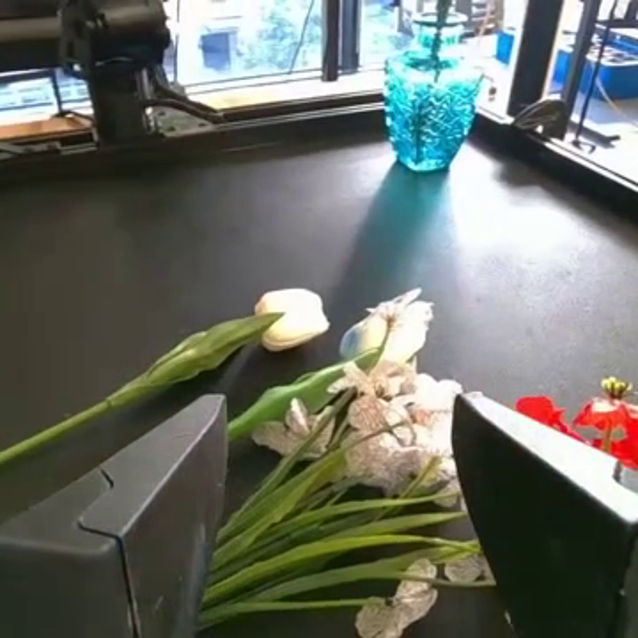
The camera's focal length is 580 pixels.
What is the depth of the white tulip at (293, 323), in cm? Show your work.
True size ≈ 3.3 cm
Edge pixels: (287, 289), (297, 345)
Size in pixels = √((297 - 287)² + (345 - 289)²) = 57 px
Depth = focal length · true size / size in pixels = 580 · 3.3 / 57 = 33.6 cm
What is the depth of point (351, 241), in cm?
43.7
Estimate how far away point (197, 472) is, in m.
0.083
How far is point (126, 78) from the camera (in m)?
0.521
